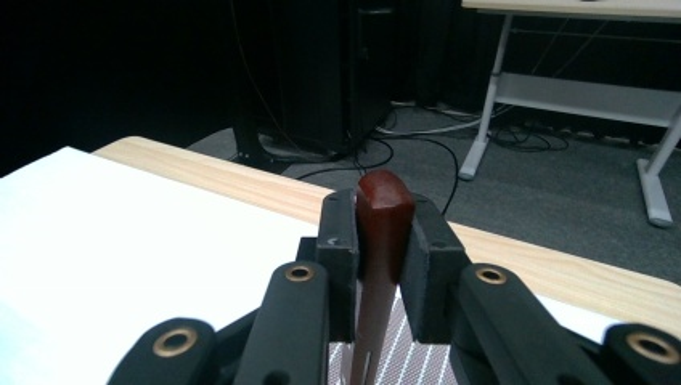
point column 569, row 201 camera range (m)	1.53
the brown-handled utensil observed depth (m)	0.08
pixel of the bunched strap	bunched strap not visible
depth to point column 312, row 61 (m)	1.44
